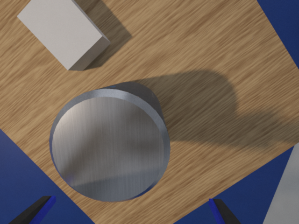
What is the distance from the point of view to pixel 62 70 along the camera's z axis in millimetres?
202

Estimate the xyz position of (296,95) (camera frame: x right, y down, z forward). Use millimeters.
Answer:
(170, -19, 204)

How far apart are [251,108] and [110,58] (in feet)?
0.57

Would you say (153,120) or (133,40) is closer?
(153,120)

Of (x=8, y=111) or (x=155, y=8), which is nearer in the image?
(x=155, y=8)

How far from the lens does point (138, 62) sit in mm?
199

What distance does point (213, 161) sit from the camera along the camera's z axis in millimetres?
223

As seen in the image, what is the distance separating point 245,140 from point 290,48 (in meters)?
0.11

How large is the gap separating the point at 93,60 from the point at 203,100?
0.13 metres

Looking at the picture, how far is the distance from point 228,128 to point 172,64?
4.01 inches

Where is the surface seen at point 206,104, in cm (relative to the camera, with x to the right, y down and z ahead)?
(6.7, -0.9, 20.8)

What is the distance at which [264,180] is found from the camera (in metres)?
0.23

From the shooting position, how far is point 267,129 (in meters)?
0.21

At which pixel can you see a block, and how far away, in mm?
(65,32), 160 mm

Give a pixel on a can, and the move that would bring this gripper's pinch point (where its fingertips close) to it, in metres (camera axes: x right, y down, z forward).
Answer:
[111, 142], offset (-0.011, -0.037, -0.007)

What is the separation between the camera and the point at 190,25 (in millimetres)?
190

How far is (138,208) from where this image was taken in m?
0.24

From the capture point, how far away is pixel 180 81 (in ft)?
0.66
